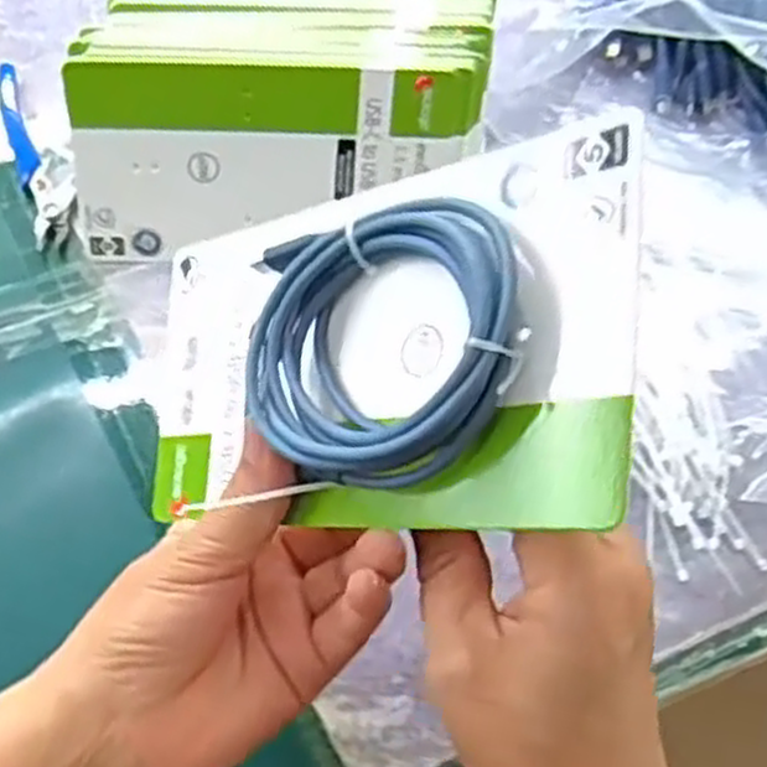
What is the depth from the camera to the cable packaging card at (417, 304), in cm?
27.7
